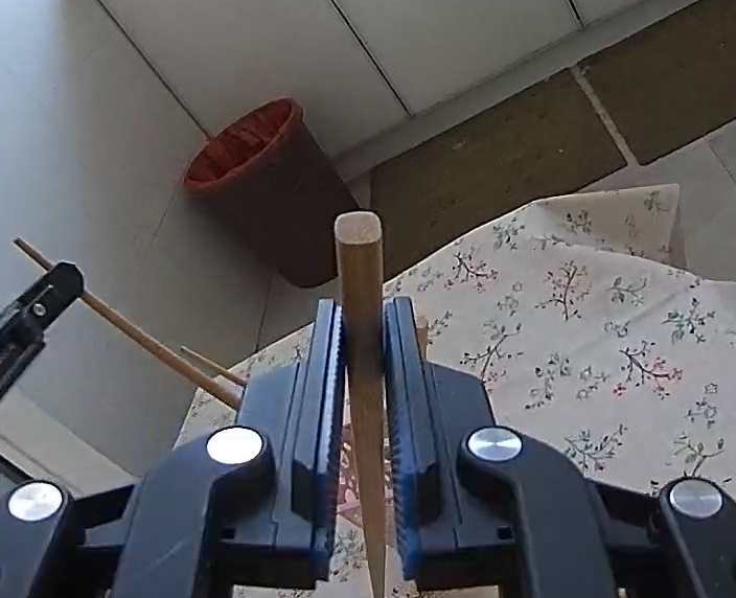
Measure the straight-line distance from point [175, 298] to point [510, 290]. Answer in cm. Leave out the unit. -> 66.7
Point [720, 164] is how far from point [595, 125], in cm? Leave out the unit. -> 28.7
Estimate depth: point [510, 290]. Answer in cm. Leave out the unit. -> 58.4
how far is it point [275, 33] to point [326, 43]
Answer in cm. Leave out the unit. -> 10.4
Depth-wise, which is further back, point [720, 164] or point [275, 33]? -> point [275, 33]
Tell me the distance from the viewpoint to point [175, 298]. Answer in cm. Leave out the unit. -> 106.9
